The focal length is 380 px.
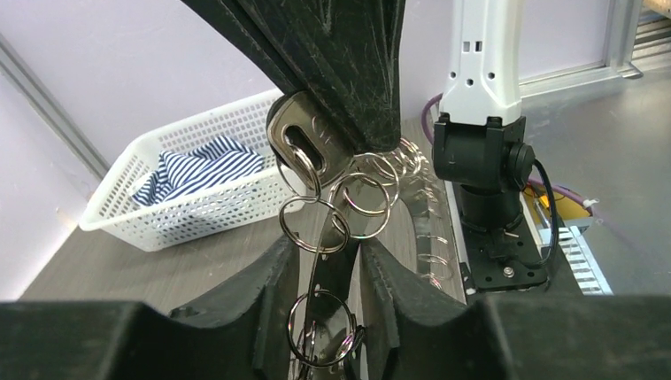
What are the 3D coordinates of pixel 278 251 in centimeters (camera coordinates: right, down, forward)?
(-1.8, 1.9, 12.0)

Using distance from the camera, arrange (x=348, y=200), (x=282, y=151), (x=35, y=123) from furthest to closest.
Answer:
(x=35, y=123), (x=348, y=200), (x=282, y=151)

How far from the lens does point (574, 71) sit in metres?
0.628

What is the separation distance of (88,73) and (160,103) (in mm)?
137

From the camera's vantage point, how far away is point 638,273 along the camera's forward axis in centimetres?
35.3

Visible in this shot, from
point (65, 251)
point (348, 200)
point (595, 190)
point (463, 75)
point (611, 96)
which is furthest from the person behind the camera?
point (65, 251)

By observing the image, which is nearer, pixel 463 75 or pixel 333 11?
pixel 333 11

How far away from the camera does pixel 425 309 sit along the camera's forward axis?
0.075 m

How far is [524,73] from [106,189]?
2.336 feet

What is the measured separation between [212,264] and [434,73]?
478 mm

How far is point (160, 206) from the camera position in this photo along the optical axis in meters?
0.508

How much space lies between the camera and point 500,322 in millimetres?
33

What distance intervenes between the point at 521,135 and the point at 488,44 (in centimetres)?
9.4

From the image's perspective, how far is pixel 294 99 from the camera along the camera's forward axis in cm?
10.0

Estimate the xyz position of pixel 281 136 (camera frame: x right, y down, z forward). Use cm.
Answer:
(-1.3, -1.3, 9.6)

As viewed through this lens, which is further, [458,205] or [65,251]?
[65,251]

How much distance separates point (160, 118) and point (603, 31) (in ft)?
2.605

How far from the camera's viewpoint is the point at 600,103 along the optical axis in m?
0.555

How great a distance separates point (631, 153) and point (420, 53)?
0.337 metres

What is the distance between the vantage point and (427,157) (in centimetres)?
58.5

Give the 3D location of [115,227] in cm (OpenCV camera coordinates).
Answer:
(-30.7, 5.2, 53.0)

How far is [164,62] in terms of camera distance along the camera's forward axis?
2.260ft

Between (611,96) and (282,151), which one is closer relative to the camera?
(282,151)
